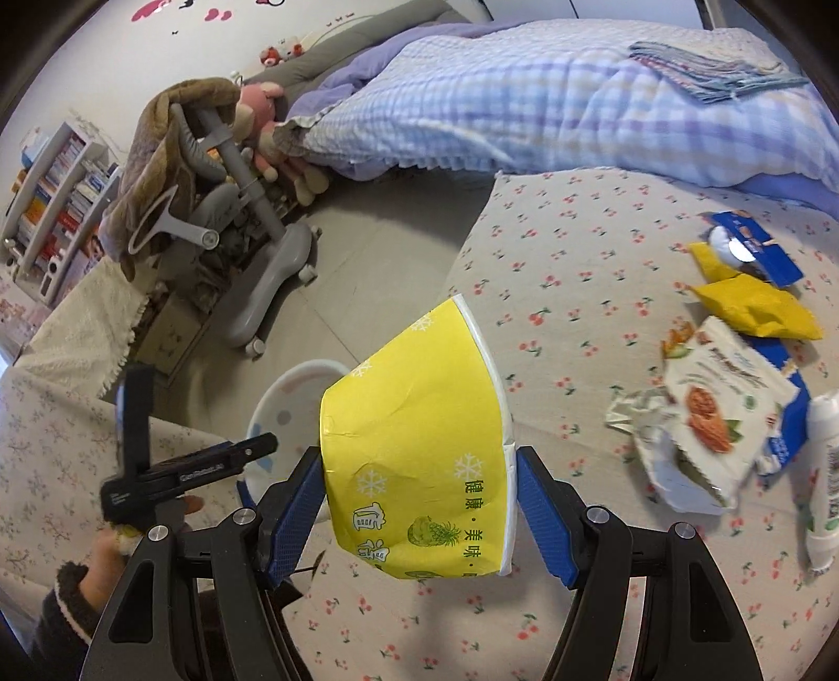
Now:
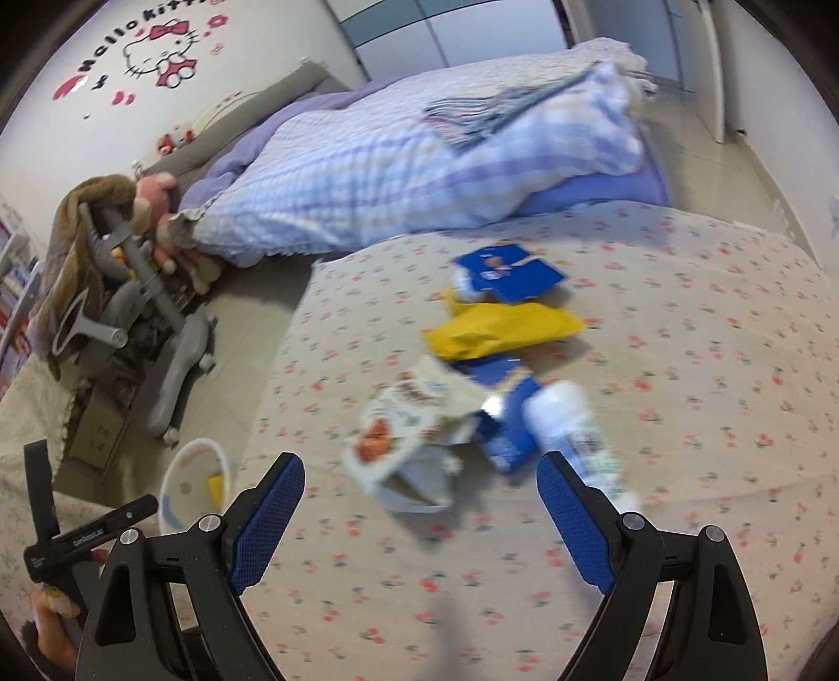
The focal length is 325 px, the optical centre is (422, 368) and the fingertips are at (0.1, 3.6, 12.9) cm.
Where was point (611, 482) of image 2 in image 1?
out of view
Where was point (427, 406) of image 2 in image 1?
[759, 386]
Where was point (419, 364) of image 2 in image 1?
[708, 326]
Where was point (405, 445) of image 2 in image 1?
[747, 432]
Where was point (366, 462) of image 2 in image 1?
[711, 450]
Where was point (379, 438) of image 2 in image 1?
[710, 416]
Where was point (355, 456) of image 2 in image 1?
[695, 438]
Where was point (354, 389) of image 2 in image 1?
[593, 333]
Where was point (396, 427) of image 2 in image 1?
[727, 405]
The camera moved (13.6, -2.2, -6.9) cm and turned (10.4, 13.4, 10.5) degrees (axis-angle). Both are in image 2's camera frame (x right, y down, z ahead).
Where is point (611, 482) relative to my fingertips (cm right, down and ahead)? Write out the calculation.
In image 1: out of view, so can't triangulate
Depth by eye ≈ 14.8 cm
Right of the camera ≈ 10.4 cm
Down from the camera ≈ 6.2 cm
From the fingertips = (right, down, depth) - fingertips = (10.4, 6.2, 14.8) - (0.1, 3.6, 12.9) = (10.3, 2.6, 1.9) cm
Between the fingers? no
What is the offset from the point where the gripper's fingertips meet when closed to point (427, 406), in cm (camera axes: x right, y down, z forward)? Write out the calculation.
In image 1: (759, 386)
Lens distortion: too large to triangulate
Depth by eye ≈ 19.6 cm
Right of the camera = (x - centre x) · depth / focal length = (427 - 422) · 19.6 / 325 = 0.3 cm
Down from the camera = (y - centre y) · depth / focal length = (406 - 368) · 19.6 / 325 = 2.3 cm
From the fingertips = (right, down, depth) - fingertips = (0.3, 2.3, 19.6) - (0.1, 3.6, 12.9) = (0.2, -1.3, 6.7) cm
Between the fingers? no
